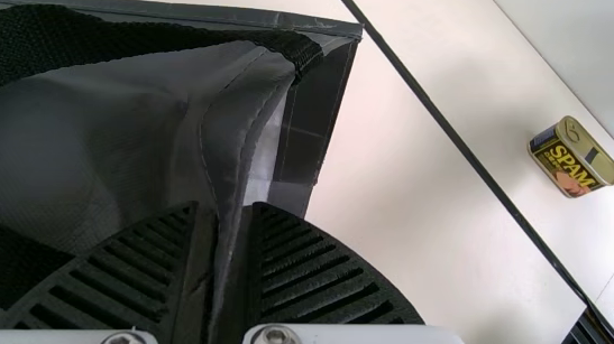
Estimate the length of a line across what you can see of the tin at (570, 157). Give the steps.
Actual size ≈ 9.4 cm
Edges: (546, 129), (598, 188)
Size in the image = √((598 - 546)² + (188 - 129)²) = 79 px
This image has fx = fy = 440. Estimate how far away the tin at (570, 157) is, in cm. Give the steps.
Depth = focal length × actual size / size in the image = 440 × 9.4 / 79 = 52.4 cm
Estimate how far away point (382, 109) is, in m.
0.519
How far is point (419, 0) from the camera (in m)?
0.644
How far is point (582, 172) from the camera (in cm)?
54.2
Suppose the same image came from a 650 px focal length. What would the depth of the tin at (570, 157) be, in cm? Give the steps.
Depth = focal length × actual size / size in the image = 650 × 9.4 / 79 = 77.3 cm
